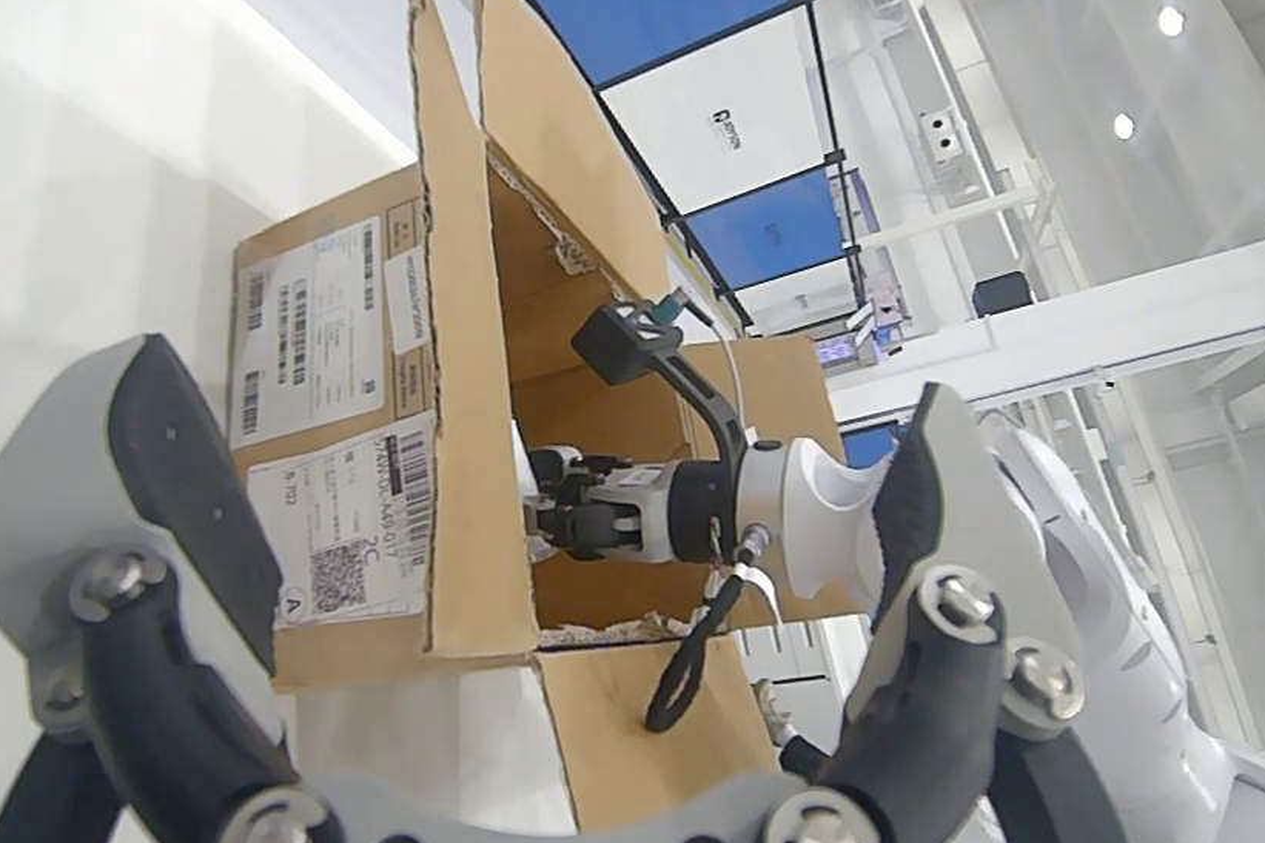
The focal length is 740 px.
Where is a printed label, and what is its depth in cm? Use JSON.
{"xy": [347, 515], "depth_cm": 31.7}
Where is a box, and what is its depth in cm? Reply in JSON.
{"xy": [395, 413], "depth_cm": 32.1}
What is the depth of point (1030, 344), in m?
5.176
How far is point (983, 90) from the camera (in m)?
6.193
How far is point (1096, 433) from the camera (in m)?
6.116
